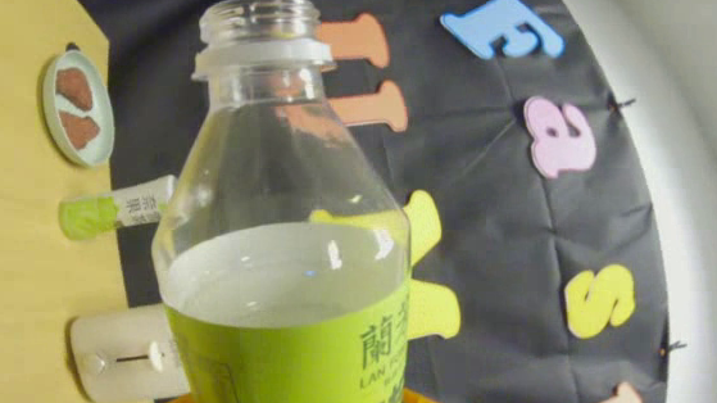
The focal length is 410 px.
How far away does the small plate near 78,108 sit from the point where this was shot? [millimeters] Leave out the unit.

550

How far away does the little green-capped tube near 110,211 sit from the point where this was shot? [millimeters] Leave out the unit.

484

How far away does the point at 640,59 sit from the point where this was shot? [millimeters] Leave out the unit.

1413

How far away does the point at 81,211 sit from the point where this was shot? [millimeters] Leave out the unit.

466

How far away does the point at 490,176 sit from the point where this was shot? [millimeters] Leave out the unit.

895

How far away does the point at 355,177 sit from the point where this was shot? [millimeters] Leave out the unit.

93

